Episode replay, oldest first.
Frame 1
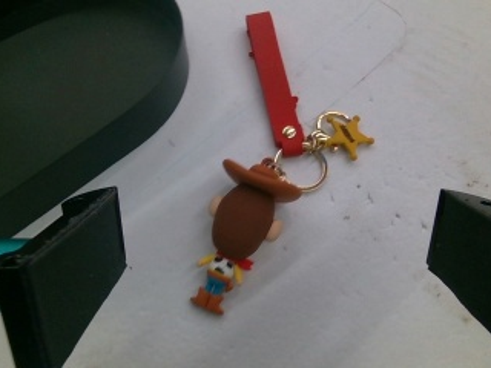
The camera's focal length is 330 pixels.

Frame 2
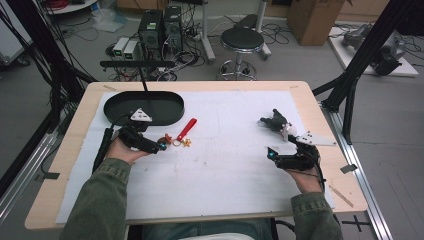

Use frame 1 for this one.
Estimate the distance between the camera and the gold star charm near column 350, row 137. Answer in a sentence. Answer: It's 19 cm away.
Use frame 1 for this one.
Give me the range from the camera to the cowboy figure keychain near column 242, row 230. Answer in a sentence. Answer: I'd say 15 cm.
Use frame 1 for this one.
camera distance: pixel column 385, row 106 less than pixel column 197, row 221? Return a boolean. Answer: false
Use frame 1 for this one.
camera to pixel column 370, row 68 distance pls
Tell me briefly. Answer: Approximately 22 cm.
